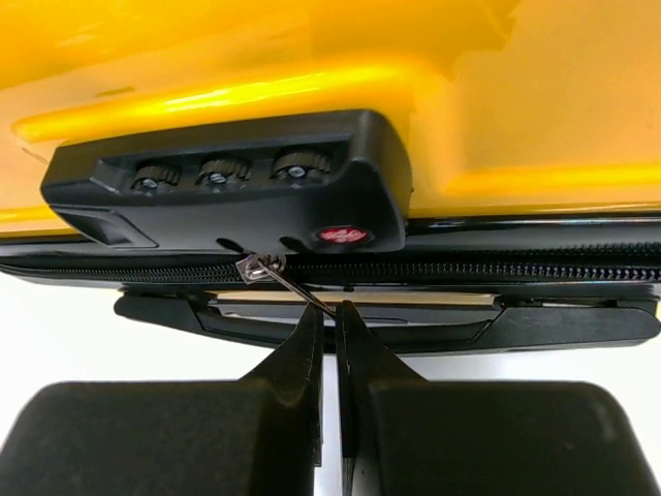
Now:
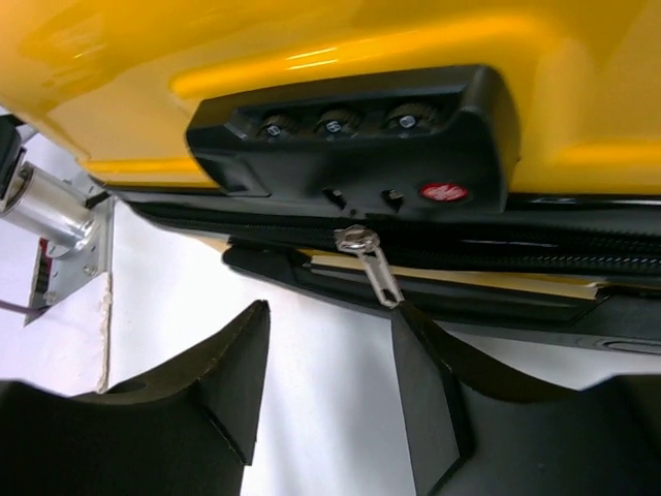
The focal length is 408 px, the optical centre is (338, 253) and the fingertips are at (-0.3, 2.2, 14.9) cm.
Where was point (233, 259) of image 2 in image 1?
[127, 309]
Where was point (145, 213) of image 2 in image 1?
[9, 266]
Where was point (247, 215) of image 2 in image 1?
[134, 259]
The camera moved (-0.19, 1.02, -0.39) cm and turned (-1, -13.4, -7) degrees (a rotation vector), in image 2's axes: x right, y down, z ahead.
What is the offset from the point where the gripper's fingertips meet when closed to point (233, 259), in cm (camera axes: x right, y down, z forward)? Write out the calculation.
In image 1: (127, 309)
Lens distortion: small
With the camera's turn undone = (127, 309) rotated by (1, 13.4, 7) degrees = (233, 279)
Disparity in y = 279 - 259 = 20 px
Pixels from centre = 279 - 253 = 26 px
Depth = (focal length * move down - pixels from centre * move ahead) / disparity = (408 * 1.02 - 26 * (-0.39)) / 20 = (416.16 - (-10.14)) / 20 = 426.3 / 20 = 21.3 cm
Right of the camera = (x - centre x) * depth / focal length = (233 - 338) * 21.3 / 408 = -5.5 cm
Down from the camera = (y - centre y) * depth / focal length = (259 - 253) * 21.3 / 408 = 0.3 cm
Offset = (right, down, depth) - fingertips = (-5.5, 0.3, 21.3) - (-0.3, 2.2, 14.9) = (-5.2, -1.9, 6.4) cm
Between the fingers? no
